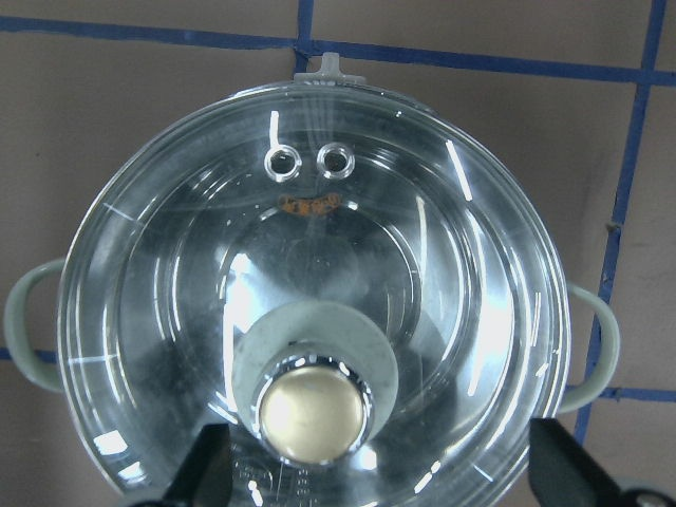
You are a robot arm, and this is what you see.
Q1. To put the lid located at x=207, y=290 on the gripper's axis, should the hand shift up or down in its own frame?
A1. It's up in the gripper's frame.

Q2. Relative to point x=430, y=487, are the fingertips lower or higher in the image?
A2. The fingertips are higher in the image.

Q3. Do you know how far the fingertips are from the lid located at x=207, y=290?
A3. About 147 mm straight-line.

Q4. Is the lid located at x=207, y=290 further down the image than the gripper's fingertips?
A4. No.

